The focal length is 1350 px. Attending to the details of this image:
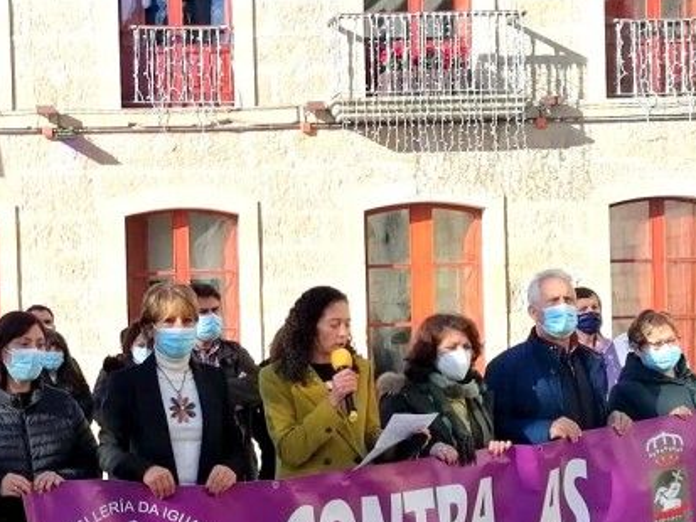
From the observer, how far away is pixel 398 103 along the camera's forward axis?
49.1 ft

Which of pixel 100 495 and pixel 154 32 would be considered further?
pixel 154 32

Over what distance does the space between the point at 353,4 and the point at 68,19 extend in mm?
3134

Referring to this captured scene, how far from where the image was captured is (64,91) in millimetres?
14395

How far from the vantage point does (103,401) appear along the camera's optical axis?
5.09 meters

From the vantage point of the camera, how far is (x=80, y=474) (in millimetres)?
4890

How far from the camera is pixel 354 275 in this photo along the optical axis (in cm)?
1502

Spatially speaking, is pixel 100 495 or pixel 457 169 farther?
pixel 457 169

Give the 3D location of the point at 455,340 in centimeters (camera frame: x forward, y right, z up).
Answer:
(561, 43, -33)

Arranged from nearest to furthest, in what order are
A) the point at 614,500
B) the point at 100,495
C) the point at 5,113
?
the point at 100,495 → the point at 614,500 → the point at 5,113

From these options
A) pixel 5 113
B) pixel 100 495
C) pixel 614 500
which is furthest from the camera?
pixel 5 113

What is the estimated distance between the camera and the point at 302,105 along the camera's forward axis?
48.9 feet

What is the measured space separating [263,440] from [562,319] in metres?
1.43

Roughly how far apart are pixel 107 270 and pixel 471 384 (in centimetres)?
921

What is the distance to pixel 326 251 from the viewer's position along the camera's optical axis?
49.2 ft

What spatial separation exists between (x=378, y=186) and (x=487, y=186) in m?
1.25

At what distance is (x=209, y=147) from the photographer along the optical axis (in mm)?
14756

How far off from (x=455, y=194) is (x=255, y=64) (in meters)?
2.65

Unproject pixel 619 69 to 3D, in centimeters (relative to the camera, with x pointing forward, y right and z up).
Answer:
(1585, 300, 214)

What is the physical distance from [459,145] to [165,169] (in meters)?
3.29

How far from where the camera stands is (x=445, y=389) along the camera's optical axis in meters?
5.62

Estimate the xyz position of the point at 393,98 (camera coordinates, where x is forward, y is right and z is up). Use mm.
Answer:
(14911, 465, 1753)
